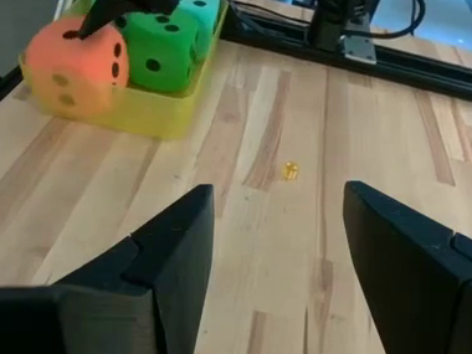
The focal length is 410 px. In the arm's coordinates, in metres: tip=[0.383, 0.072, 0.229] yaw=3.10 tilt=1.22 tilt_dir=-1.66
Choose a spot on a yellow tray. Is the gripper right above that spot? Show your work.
Yellow tray: at (158, 108)
Going straight down, the gripper lands: below the picture
Gap right in the picture ≈ -0.081 m
Gap up in the picture ≈ 0.266 m
Picture right, in the arm's axes = (cos(yaw), sin(yaw)) = (cos(3.10), sin(3.10)) = (-0.999, 0.042)
Picture up, in the arm's axes = (-sin(yaw), cos(yaw)) = (-0.042, -0.999)
Move = gap right · picture right + gap up · picture up = -0.081 · (-0.999, 0.042) + 0.266 · (-0.042, -0.999) = (0.070, -0.269) m
Target = tip + move = (0.383, 0.072) + (0.070, -0.269) = (0.453, -0.197) m
Length of the move = √(0.070² + (-0.269)²) = 0.278 m
Lined up (within 0.02 m)? 0.278 ≥ 0.02, so no
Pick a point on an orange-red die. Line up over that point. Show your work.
Orange-red die: at (77, 67)
Going straight down, the gripper lands: below the picture
Gap right in the picture ≈ -0.162 m
Gap up in the picture ≈ 0.277 m
Picture right, in the arm's axes = (cos(yaw), sin(yaw)) = (cos(3.10), sin(3.10)) = (-0.999, 0.042)
Picture up, in the arm's axes = (-sin(yaw), cos(yaw)) = (-0.042, -0.999)
Move = gap right · picture right + gap up · picture up = -0.162 · (-0.999, 0.042) + 0.277 · (-0.042, -0.999) = (0.150, -0.284) m
Target = tip + move = (0.383, 0.072) + (0.150, -0.284) = (0.533, -0.212) m
Length of the move = √(0.150² + (-0.284)²) = 0.321 m
Lined up to begin with (within 0.02 m)? 0.321 ≥ 0.02, so no
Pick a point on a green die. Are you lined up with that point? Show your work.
Green die: at (164, 46)
Going straight down, the gripper lands: below the picture
Gap right in the picture ≈ -0.086 m
Gap up in the picture ≈ 0.340 m
Picture right, in the arm's axes = (cos(yaw), sin(yaw)) = (cos(3.10), sin(3.10)) = (-0.999, 0.042)
Picture up, in the arm's axes = (-sin(yaw), cos(yaw)) = (-0.042, -0.999)
Move = gap right · picture right + gap up · picture up = -0.086 · (-0.999, 0.042) + 0.340 · (-0.042, -0.999) = (0.072, -0.343) m
Target = tip + move = (0.383, 0.072) + (0.072, -0.343) = (0.455, -0.271) m
Length of the move = √(0.072² + (-0.343)²) = 0.350 m
Lined up (within 0.02 m)? 0.350 ≥ 0.02, so no
